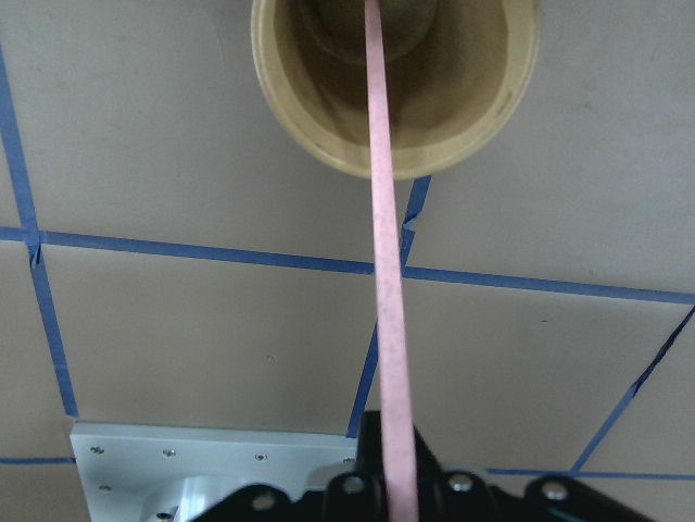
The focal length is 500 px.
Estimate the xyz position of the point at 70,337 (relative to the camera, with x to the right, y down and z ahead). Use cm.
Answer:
(-20.9, 5.9, 36.9)

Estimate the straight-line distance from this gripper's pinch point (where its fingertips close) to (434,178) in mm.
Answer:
190

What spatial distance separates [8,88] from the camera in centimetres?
26.4

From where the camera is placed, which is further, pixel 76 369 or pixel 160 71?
pixel 76 369

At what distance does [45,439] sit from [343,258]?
32.2 centimetres

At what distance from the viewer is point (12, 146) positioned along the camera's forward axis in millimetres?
282

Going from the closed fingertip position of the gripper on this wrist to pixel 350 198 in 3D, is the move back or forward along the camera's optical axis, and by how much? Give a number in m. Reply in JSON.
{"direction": "forward", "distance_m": 0.155}

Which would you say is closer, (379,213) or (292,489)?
(379,213)

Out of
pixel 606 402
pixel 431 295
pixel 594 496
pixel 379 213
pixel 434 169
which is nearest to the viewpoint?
pixel 594 496

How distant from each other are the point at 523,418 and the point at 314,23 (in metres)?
0.379

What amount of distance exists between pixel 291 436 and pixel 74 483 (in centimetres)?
22.0

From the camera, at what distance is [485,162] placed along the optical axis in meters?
0.305

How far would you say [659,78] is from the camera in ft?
0.919

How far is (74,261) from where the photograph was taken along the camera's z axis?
0.330 m

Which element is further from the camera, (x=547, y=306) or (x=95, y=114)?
(x=547, y=306)

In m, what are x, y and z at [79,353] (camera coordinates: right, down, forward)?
(-0.207, 0.073, 0.378)

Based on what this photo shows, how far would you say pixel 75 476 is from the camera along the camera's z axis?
1.545 feet

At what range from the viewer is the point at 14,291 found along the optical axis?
0.342 metres

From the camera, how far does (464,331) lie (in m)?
0.387

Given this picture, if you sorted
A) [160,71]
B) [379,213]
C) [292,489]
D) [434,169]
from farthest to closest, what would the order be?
[292,489]
[160,71]
[434,169]
[379,213]

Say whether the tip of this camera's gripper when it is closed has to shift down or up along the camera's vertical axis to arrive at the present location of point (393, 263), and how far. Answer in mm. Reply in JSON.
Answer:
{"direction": "up", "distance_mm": 58}

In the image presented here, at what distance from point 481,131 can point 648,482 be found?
0.546 meters

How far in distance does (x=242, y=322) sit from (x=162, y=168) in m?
0.128

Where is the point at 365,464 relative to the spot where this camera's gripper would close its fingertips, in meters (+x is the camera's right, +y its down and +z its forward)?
(-0.008, -0.015, -0.050)

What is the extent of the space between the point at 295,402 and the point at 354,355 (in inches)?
2.93

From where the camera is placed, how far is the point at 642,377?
43.2 cm

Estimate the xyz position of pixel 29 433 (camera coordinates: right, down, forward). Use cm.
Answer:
(-27.9, 15.1, 43.0)
